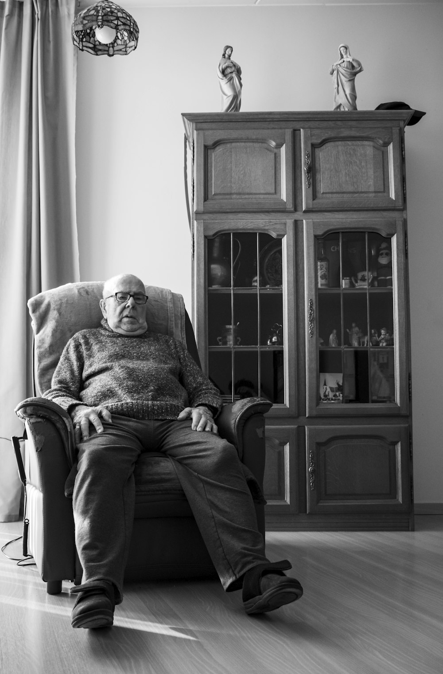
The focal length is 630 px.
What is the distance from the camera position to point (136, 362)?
243cm

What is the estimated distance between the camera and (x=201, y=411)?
230 centimetres

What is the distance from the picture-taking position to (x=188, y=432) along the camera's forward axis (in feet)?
7.13

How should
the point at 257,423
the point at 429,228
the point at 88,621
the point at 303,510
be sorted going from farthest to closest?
the point at 429,228, the point at 303,510, the point at 257,423, the point at 88,621

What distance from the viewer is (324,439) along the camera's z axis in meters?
3.05

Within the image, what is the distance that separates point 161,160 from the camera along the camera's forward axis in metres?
3.62

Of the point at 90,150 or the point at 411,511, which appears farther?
the point at 90,150

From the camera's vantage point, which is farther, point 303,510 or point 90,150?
point 90,150

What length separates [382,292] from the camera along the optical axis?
3168 mm

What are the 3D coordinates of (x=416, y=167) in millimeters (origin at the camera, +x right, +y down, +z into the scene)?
(1111, -964, 3609)

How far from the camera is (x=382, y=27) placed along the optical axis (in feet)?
12.1

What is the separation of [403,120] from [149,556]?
7.86ft

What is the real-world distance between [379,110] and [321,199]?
1.70ft

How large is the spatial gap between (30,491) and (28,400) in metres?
0.48

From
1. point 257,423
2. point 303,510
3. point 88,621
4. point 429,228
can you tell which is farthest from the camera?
point 429,228

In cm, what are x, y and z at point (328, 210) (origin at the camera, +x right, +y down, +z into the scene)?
(53, -62, 312)

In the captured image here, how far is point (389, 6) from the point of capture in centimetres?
368

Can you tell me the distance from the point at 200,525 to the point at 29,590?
634 mm

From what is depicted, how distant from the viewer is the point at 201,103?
142 inches

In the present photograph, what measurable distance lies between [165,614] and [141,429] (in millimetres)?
623

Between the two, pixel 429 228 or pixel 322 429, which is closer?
pixel 322 429

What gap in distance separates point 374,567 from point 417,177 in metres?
2.25

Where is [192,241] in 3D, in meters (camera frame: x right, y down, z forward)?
(-0.15, -0.48, 3.17)
